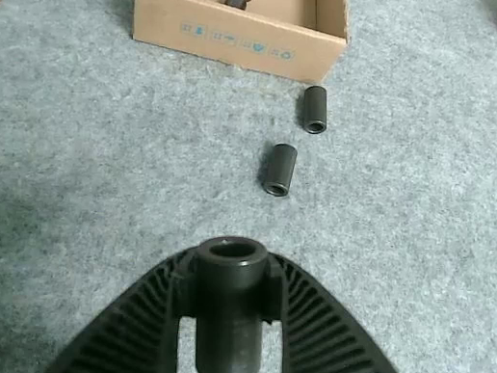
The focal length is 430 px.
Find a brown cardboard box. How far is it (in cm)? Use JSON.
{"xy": [235, 37], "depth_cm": 31.3}
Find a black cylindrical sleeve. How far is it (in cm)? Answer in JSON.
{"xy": [229, 334], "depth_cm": 10.8}
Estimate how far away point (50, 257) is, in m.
0.246
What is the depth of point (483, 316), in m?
0.311
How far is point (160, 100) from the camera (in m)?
0.309
